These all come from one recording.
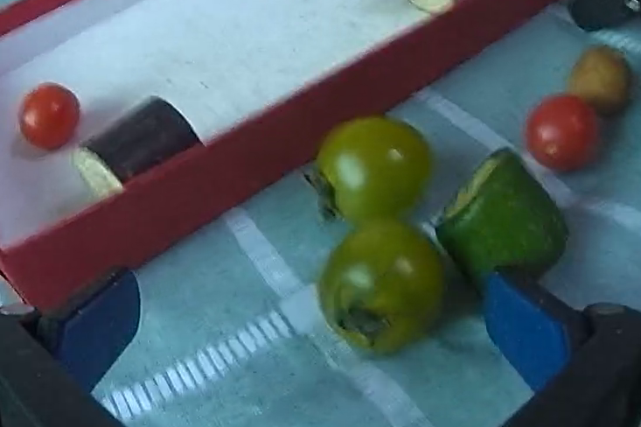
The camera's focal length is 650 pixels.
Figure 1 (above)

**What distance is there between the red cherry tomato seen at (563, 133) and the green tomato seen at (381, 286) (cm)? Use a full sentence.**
As the crow flies, the red cherry tomato seen at (563, 133) to the green tomato seen at (381, 286) is 8.7 cm.

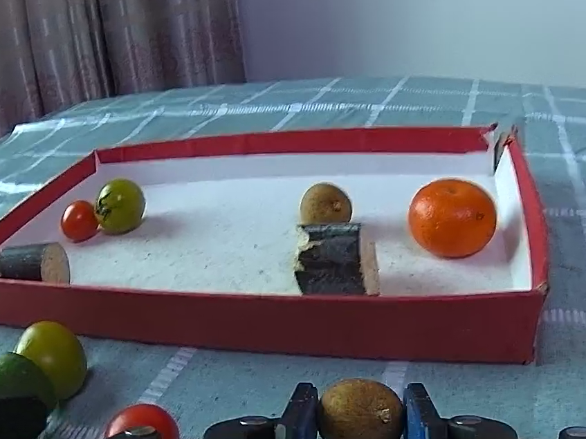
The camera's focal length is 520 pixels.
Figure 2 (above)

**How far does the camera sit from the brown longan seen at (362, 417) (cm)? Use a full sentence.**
From the lens, the brown longan seen at (362, 417) is about 12.9 cm away.

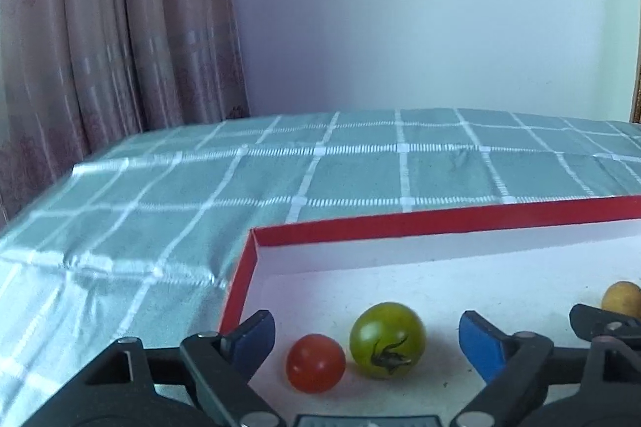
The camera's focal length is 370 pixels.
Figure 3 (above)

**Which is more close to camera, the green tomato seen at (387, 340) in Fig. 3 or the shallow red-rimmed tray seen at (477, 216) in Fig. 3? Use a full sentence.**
Of the two, the green tomato seen at (387, 340) in Fig. 3 and the shallow red-rimmed tray seen at (477, 216) in Fig. 3, the one nearest the camera is the green tomato.

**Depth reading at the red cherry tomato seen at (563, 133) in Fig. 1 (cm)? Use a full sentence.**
The camera sees the red cherry tomato seen at (563, 133) in Fig. 1 at a depth of 20.1 cm.

